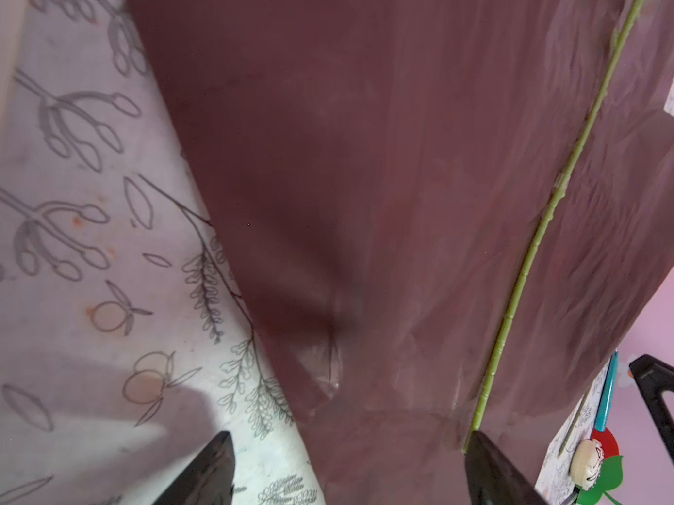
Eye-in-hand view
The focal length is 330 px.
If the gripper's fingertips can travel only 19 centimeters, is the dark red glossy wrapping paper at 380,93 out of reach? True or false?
false
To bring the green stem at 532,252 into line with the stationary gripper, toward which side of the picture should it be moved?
left
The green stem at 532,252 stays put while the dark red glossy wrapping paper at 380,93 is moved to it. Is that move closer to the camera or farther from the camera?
farther
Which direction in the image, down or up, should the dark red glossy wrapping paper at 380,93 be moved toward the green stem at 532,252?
down
